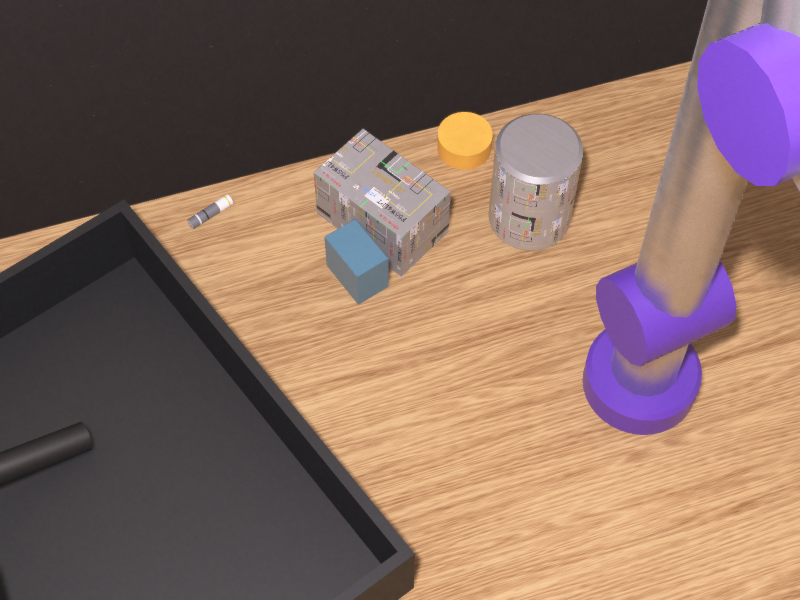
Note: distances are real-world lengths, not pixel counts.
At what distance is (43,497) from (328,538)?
0.765 ft

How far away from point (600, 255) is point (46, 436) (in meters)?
0.50

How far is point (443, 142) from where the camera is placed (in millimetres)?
1311

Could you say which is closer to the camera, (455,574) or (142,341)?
(455,574)

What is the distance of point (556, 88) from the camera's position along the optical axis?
1895 millimetres

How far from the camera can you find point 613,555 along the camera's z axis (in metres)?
1.13

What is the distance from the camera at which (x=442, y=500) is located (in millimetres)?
1155

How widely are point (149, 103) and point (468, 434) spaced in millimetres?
684

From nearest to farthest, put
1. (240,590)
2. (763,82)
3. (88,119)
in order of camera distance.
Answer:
(763,82) < (240,590) < (88,119)

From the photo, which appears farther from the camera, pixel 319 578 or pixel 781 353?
pixel 781 353

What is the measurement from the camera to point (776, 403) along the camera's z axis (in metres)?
1.20

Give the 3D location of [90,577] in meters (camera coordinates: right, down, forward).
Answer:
(-0.242, 0.217, 1.118)

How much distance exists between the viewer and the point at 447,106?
185.2 cm

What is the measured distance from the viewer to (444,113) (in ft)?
6.11

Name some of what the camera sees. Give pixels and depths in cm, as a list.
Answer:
- cylinder [464, 140]: 131.3 cm
- can [534, 181]: 118.4 cm

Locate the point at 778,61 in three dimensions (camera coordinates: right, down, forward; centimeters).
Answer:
(16.8, -10.6, 63.5)

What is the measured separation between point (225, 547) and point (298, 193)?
1.134 feet

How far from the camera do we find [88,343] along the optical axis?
1.22m
